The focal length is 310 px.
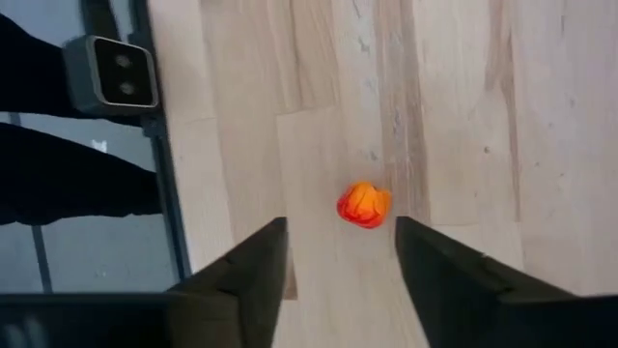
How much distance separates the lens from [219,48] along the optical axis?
8.50 inches

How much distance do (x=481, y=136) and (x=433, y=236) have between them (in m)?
0.11

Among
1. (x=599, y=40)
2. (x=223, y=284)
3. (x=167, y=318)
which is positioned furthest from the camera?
(x=599, y=40)

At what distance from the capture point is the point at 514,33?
6.35 inches

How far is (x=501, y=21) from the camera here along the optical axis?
16.2 centimetres

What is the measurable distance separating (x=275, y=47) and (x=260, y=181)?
0.09 meters

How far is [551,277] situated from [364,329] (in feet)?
0.38

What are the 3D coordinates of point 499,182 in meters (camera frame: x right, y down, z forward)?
(0.106, 0.003, 0.173)

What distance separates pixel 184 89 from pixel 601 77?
0.25 metres

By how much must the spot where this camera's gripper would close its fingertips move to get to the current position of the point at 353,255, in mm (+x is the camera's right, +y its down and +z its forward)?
(19, 34, 97)

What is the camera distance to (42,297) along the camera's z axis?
35mm

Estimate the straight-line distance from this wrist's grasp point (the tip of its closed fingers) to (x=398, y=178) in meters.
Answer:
0.09

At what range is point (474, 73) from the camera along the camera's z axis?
6.67 inches

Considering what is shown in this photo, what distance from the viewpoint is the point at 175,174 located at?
9.58 inches

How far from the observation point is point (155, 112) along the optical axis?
235 millimetres

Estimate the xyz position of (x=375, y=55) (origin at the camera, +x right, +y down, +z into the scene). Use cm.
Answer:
(3.9, -7.1, 18.5)

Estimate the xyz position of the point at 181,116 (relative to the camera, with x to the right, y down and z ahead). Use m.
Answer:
(-0.097, -0.045, 0.234)

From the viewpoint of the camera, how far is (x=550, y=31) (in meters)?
0.16

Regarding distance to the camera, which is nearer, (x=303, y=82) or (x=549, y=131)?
(x=549, y=131)

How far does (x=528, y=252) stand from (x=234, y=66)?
0.705 feet

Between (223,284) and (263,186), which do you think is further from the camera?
(263,186)

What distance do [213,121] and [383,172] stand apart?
0.12 meters

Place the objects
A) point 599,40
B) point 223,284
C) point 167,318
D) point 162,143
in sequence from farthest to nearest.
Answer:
point 162,143 > point 599,40 > point 223,284 > point 167,318

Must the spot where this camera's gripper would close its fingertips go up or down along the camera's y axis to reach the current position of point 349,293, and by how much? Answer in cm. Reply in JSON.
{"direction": "down", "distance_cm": 6.1}

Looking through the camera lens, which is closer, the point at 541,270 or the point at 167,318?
the point at 167,318

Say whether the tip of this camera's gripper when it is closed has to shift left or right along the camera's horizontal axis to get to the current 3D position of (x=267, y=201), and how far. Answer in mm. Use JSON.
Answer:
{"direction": "left", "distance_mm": 40}

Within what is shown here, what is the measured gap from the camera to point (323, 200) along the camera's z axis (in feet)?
0.68
